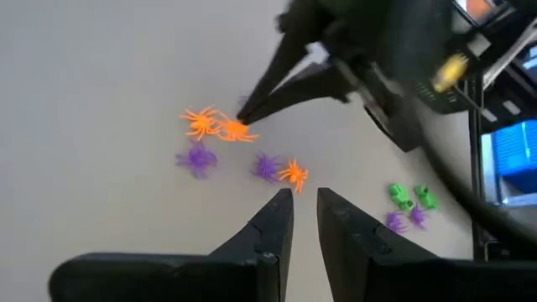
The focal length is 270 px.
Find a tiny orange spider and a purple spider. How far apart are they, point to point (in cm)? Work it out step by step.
Tiny orange spider: at (236, 130), depth ~ 25.5 cm
Purple spider: at (265, 170), depth ~ 25.5 cm
Gap in the image plane ~ 4.7 cm
Depth gap = 25.5 - 25.5 = 0.0 cm
Total distance = sqrt(gap in the image plane**2 + depth gap**2) = sqrt(4.7**2 + 0.0**2) = 4.7 cm
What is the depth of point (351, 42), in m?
0.160
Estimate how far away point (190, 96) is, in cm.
24.5
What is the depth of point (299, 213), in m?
0.256
